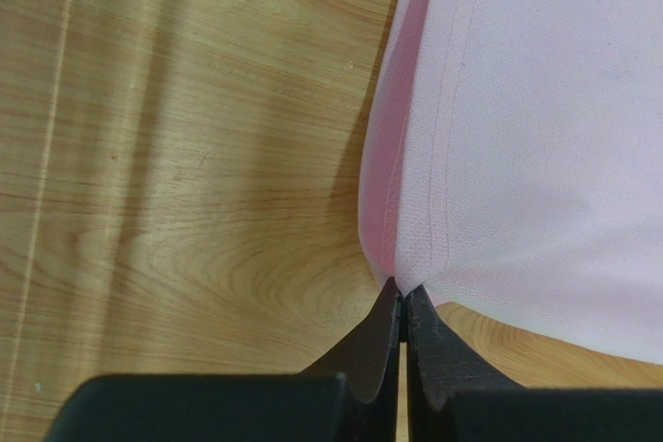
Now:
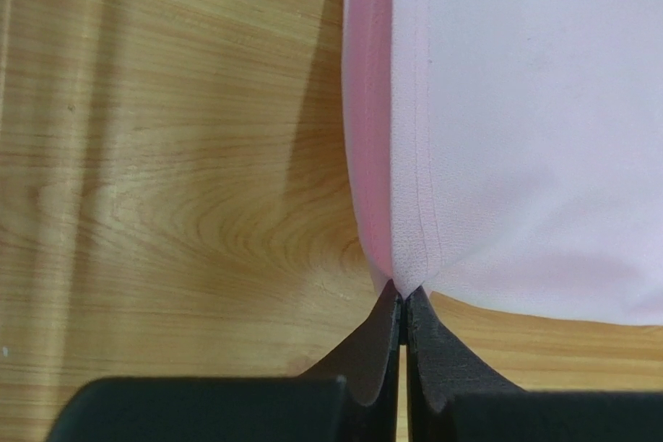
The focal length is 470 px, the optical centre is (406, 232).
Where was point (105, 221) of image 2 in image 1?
[139, 268]
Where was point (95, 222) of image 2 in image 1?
[130, 268]
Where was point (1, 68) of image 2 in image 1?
[50, 117]
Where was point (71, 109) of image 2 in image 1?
[114, 158]
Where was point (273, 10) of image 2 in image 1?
[324, 60]
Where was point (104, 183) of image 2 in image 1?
[141, 231]
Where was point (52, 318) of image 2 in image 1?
[83, 358]
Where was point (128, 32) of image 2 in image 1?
[174, 82]
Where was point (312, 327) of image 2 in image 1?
hidden
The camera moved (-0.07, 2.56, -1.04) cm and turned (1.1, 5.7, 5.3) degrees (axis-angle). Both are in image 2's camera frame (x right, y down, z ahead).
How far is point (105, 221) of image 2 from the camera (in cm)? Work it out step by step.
Match in image 1: (139, 268)
Lens distortion: small
Without the rotation = (139, 268) rotated by (-1.1, -5.7, -5.3) degrees = (78, 308)
Disparity in y = 308 - 221 = 87 px
Pixels from centre = 308 - 232 = 76 px
Depth = (focal length × move down - pixels from centre × move ahead) / disparity = (470 × 2.56 - 76 × (-1.04)) / 87 = (1203.2 - (-79.04)) / 87 = 1282.24 / 87 = 14.7 cm
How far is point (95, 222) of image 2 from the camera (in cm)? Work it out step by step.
Match in image 1: (130, 268)
Lens distortion: small
Without the rotation = (130, 268) rotated by (-1.1, -5.7, -5.3) degrees = (68, 309)
Disparity in y = 309 - 222 = 87 px
Pixels from centre = 309 - 232 = 77 px
Depth = (focal length × move down - pixels from centre × move ahead) / disparity = (470 × 2.56 - 77 × (-1.04)) / 87 = (1203.2 - (-80.08)) / 87 = 1283.28 / 87 = 14.8 cm
